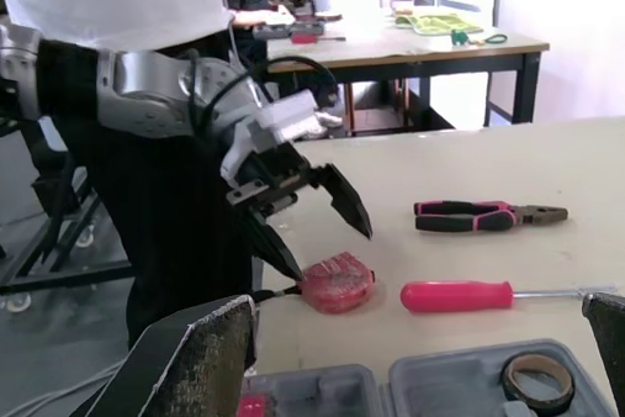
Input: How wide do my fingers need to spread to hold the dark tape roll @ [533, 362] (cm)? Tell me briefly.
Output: I'd estimate 4 cm.
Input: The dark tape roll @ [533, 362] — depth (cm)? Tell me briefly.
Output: 30 cm from the camera.
